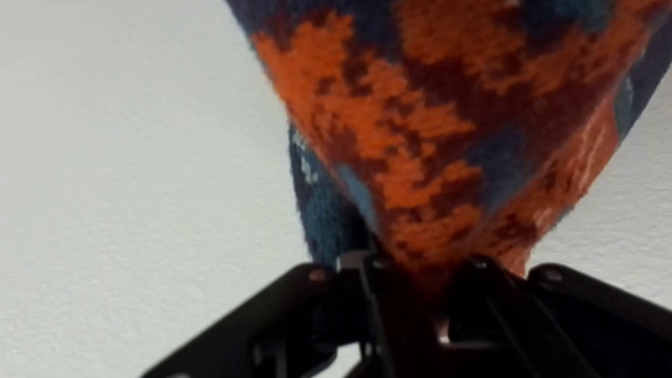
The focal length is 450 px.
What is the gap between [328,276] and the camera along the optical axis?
12.1cm

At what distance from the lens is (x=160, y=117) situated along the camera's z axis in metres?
0.56

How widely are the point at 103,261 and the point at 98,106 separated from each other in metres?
0.21

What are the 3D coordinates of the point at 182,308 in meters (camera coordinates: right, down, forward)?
(-0.164, 0.128, 0.471)

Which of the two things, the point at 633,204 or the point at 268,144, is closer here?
the point at 633,204

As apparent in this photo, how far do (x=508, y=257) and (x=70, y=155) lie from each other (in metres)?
0.58

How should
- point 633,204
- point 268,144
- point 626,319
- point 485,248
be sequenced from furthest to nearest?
point 268,144, point 633,204, point 485,248, point 626,319

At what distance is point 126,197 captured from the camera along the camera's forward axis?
0.53 m

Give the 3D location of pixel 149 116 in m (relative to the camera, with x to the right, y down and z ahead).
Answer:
(-0.238, -0.092, 0.564)

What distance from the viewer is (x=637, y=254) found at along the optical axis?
1.299 ft

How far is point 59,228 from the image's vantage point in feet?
1.74

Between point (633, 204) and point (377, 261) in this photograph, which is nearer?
point (377, 261)

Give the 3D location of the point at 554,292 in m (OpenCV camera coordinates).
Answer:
(0.056, 0.027, 0.117)

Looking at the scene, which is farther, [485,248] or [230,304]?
[230,304]

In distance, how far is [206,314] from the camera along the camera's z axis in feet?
1.52

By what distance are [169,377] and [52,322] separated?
1.689ft

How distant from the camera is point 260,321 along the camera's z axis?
100 mm

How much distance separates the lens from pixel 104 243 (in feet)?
1.69

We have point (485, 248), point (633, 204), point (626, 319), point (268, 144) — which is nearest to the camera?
point (626, 319)

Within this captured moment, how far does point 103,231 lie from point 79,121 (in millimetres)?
161

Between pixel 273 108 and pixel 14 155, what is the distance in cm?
35.1

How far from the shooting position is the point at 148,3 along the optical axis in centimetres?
63.1

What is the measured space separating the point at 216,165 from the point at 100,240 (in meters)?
0.16
